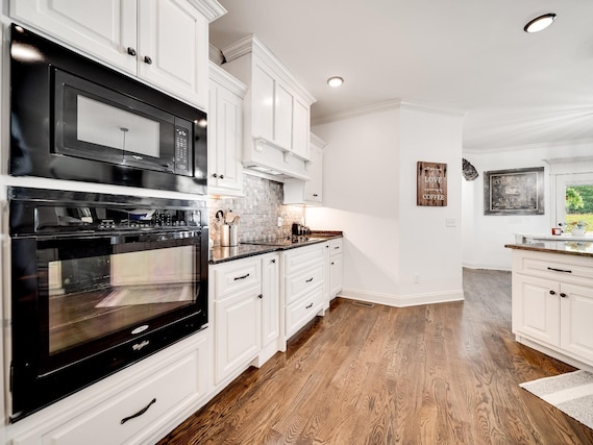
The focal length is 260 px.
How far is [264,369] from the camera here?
78.2 inches

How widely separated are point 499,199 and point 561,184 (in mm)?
1045

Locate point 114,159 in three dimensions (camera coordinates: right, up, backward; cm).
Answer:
(-76, 26, -109)

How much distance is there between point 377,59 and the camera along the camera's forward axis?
2560 mm

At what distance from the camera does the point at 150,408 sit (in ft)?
4.05

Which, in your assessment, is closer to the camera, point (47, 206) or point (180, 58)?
point (47, 206)

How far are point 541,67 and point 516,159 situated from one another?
3.75m

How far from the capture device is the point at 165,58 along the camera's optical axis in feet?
4.33

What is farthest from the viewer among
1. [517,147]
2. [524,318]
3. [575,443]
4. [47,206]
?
[517,147]

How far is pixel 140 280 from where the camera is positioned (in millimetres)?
1208

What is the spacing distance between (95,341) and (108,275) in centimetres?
26

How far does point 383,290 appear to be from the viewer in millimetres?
3534

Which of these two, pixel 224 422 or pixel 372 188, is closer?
pixel 224 422

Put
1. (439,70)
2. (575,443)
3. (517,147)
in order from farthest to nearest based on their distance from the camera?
(517,147), (439,70), (575,443)

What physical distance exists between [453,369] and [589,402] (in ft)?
2.38

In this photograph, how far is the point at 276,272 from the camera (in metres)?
2.17

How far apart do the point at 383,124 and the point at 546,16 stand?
69.3 inches

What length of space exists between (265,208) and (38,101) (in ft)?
7.52

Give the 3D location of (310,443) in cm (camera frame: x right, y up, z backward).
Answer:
(7, -114, -134)

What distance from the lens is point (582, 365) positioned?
194cm

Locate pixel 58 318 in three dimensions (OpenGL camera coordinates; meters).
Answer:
(-0.85, -0.34, -0.94)

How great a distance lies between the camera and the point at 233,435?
4.56 feet
